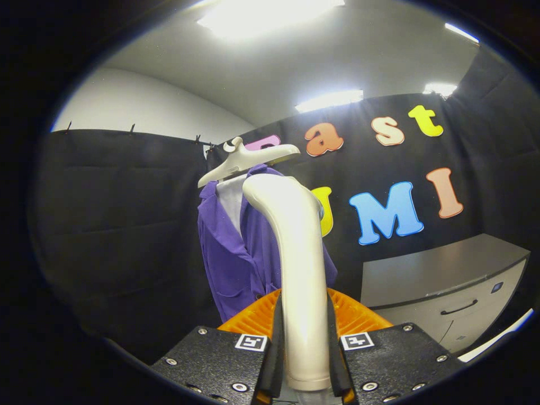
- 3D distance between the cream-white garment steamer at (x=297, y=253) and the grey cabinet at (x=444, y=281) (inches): 17.5
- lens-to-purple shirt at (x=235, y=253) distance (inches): 17.4
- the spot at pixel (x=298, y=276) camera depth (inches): 4.4
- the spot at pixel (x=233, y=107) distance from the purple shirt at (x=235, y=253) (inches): 116.8
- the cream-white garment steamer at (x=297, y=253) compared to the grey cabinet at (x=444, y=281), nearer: cream-white garment steamer
